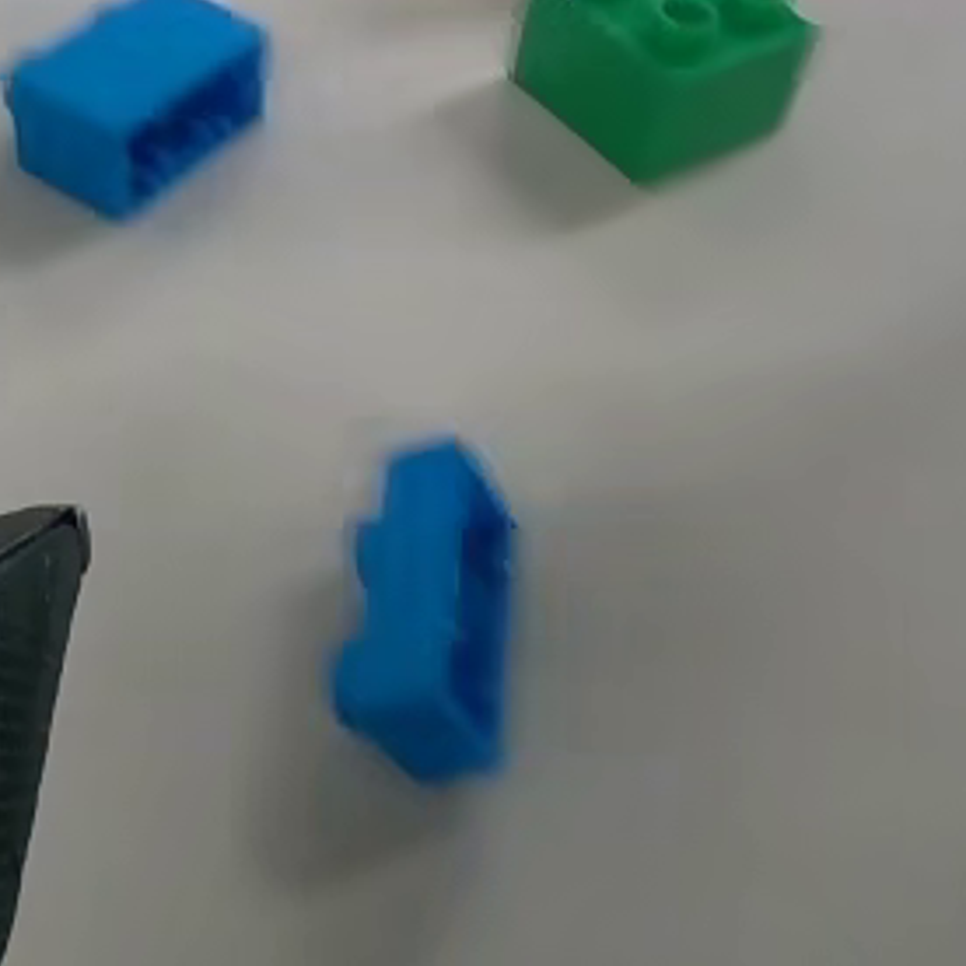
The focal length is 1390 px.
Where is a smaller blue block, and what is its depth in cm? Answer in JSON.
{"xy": [425, 614], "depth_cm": 12.8}
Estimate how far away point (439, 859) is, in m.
0.125
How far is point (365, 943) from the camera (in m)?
0.119
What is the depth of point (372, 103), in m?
0.203
